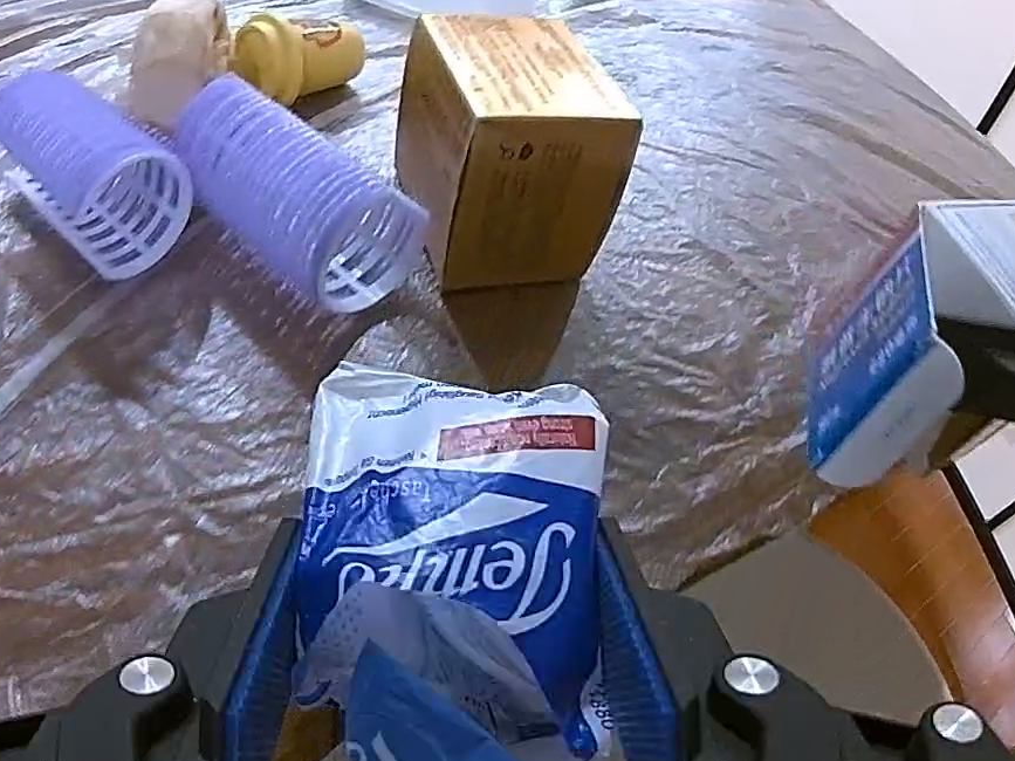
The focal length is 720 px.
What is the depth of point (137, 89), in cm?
19.5
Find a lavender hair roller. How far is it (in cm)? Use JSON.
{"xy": [336, 232], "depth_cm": 17.1}
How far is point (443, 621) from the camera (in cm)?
10.3
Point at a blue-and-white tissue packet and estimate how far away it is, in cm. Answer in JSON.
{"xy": [447, 608], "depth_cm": 10.3}
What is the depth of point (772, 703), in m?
0.070
